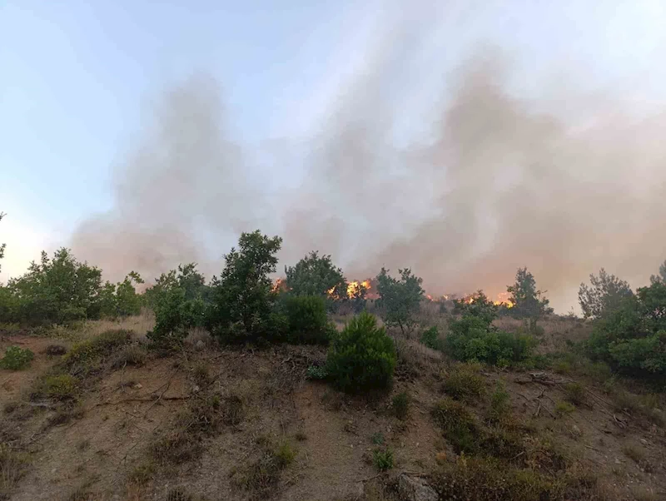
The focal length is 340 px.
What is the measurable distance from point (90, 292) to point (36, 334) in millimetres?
3231

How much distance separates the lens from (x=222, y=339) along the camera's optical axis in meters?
12.9

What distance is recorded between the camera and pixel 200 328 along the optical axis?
1367cm

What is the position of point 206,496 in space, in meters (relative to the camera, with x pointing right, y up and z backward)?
(-2.73, -5.28, -7.36)

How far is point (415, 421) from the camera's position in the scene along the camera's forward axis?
10281 mm

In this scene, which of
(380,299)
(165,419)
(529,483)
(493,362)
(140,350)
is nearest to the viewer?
(529,483)

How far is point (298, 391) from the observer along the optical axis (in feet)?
36.2

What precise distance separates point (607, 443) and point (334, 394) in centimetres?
846

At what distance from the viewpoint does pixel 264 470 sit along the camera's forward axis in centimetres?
790

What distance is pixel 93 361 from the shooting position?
1151 centimetres

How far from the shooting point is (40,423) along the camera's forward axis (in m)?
9.18

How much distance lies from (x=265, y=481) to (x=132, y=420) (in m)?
4.30

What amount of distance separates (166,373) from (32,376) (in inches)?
166

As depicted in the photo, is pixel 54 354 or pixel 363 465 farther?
pixel 54 354

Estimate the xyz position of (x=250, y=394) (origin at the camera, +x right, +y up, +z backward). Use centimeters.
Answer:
(-255, -442, -1055)

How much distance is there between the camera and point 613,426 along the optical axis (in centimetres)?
1138

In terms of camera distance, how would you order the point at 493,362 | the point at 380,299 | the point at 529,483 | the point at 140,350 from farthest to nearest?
1. the point at 380,299
2. the point at 493,362
3. the point at 140,350
4. the point at 529,483

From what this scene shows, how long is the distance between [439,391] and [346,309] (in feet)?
71.8

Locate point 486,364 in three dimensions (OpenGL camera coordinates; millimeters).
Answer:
(6668, -4969, -14867)

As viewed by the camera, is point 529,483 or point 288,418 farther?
point 288,418

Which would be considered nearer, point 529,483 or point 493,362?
point 529,483

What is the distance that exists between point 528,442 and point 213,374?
31.5ft

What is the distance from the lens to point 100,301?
17.0 meters
